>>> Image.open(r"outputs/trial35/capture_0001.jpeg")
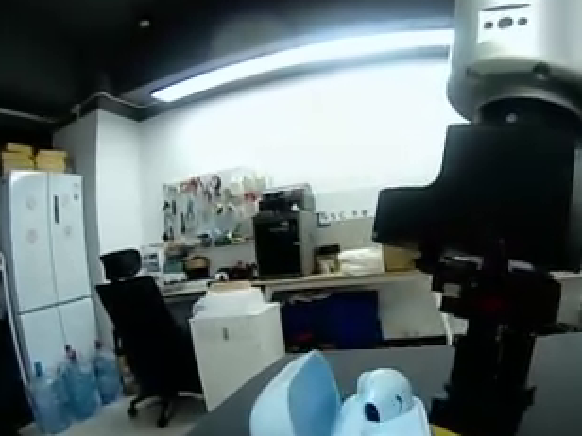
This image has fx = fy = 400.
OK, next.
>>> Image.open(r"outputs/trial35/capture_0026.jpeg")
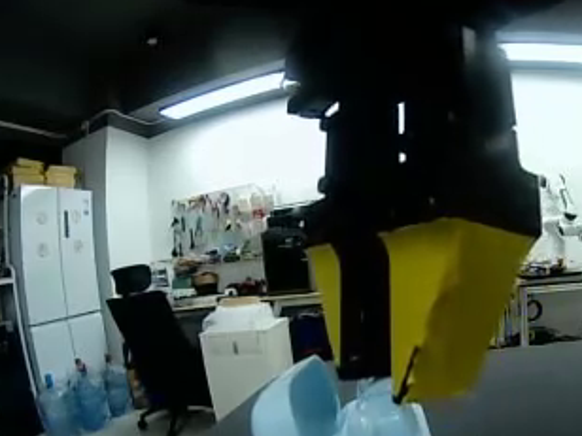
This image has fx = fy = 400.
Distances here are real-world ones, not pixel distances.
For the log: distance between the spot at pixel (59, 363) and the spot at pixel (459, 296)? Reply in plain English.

Roughly 3.36m.

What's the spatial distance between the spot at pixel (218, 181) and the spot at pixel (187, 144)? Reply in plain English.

0.60m

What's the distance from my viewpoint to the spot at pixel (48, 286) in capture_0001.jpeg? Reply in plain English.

I'd say 2.76m.

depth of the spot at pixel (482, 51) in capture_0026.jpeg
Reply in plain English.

It's 0.08m away.

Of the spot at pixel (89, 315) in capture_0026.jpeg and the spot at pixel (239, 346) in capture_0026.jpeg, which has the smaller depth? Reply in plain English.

The spot at pixel (239, 346) in capture_0026.jpeg is nearer the lens.

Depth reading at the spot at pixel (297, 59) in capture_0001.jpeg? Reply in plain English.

Somewhere near 3.02m.

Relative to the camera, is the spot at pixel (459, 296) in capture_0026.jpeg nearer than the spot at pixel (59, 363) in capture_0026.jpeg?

yes

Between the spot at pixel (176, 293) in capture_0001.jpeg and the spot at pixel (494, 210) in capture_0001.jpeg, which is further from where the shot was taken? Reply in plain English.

The spot at pixel (176, 293) in capture_0001.jpeg is deeper.

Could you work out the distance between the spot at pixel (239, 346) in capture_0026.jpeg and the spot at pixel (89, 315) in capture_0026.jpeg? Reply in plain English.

Approximately 1.73m.

